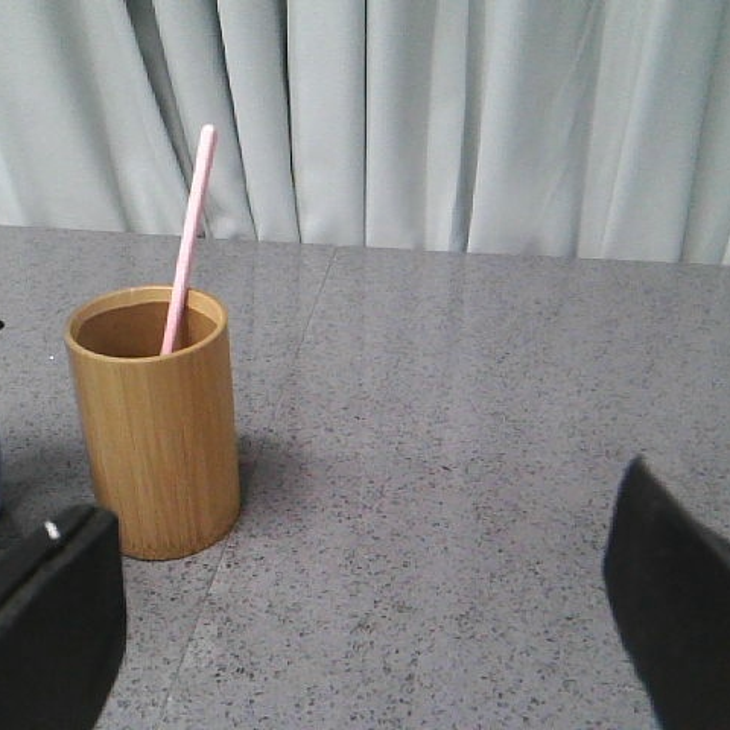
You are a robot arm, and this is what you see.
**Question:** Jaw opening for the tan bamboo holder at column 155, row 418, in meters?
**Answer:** Looks like 0.075 meters.

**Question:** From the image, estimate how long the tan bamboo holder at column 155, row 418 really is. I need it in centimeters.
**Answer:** around 14.9 centimeters

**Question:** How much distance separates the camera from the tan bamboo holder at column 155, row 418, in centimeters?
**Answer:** That's 36.8 centimeters.

